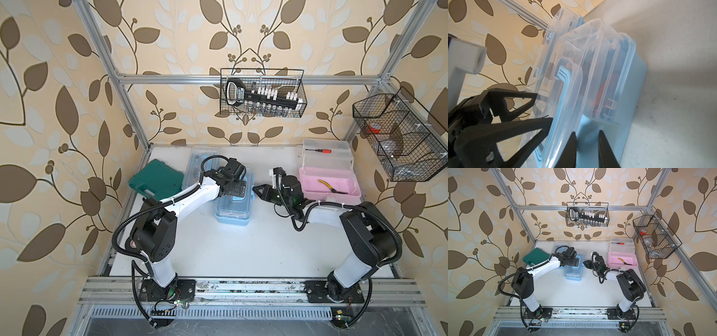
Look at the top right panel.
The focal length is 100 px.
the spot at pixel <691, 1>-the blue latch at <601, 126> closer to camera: The blue latch at <601, 126>
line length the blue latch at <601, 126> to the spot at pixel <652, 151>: 4 inches
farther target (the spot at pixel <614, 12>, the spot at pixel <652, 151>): The spot at pixel <614, 12>
